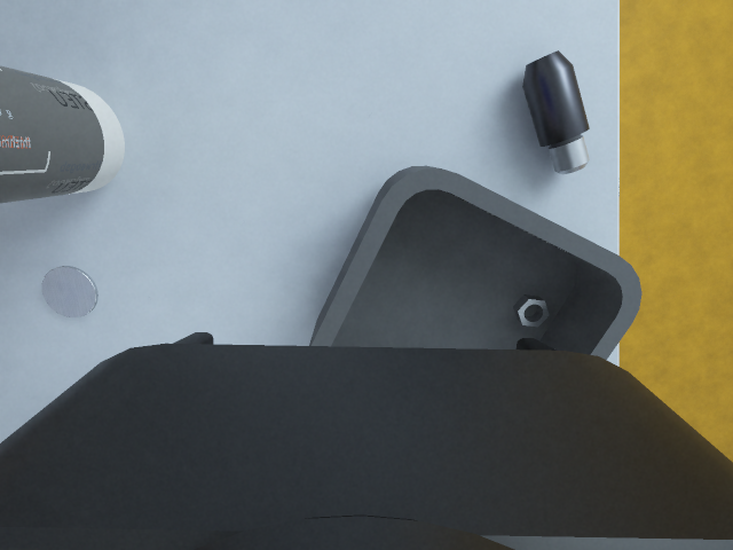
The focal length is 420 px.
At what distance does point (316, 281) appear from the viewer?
20.0 cm

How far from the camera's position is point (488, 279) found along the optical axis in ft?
0.644

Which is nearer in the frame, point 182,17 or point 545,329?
point 182,17

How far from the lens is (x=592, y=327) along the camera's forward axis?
17.4 centimetres

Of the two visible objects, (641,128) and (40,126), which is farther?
(641,128)

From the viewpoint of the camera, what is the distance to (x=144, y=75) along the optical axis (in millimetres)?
175

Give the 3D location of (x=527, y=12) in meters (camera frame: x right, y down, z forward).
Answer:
(0.064, -0.105, 0.169)

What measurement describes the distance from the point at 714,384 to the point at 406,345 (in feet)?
4.927

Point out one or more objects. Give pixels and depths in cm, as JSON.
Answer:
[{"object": "coin", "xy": [70, 291], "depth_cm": 19.9}, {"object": "nut", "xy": [536, 316], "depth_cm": 19.8}, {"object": "plug", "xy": [557, 111], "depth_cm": 16.2}, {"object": "tray", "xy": [472, 274], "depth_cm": 19.6}]

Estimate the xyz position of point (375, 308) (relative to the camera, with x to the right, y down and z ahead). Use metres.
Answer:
(0.004, 0.016, 0.200)

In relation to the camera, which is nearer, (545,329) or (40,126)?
(40,126)

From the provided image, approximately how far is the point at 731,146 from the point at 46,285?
143.5 cm

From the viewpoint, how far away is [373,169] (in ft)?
0.610

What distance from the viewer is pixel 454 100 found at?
178 mm

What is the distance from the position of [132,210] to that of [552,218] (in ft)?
0.621

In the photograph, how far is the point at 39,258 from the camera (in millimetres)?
197

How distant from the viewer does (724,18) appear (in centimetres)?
100.4

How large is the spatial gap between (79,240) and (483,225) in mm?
184
